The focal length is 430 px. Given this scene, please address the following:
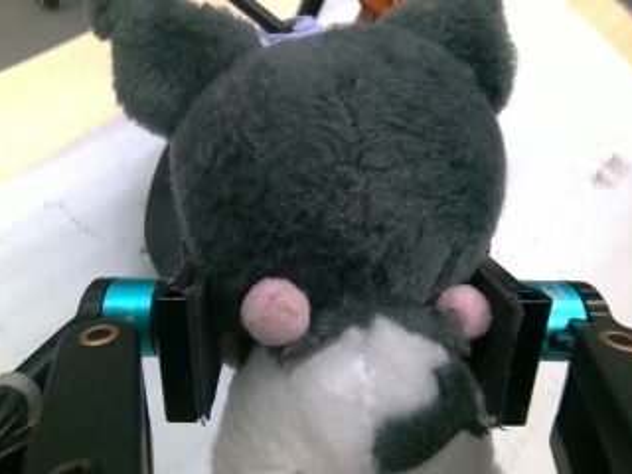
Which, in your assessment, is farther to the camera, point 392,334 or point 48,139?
point 48,139

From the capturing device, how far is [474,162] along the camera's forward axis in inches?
2.92

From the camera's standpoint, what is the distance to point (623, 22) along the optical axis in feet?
1.762

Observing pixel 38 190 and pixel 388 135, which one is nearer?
pixel 388 135

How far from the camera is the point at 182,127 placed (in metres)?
0.076

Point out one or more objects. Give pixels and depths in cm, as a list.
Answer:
- plush toy (340,186): 6.9 cm

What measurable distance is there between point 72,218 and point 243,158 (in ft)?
0.785

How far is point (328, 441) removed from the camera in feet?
0.214

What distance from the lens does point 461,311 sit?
0.078 m

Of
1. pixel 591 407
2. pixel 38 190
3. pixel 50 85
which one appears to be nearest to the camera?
pixel 591 407

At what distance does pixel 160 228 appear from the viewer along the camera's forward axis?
250 mm

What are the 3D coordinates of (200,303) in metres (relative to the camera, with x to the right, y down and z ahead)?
(-0.021, 0.012, 0.077)

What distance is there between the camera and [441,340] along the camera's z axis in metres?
0.073

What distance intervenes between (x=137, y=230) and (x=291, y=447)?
237mm

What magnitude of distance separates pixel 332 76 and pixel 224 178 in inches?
0.97

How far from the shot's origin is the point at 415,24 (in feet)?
0.259

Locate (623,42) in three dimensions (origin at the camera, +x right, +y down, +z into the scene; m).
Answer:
(0.357, -0.227, 0.521)

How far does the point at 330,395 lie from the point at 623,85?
0.552 meters
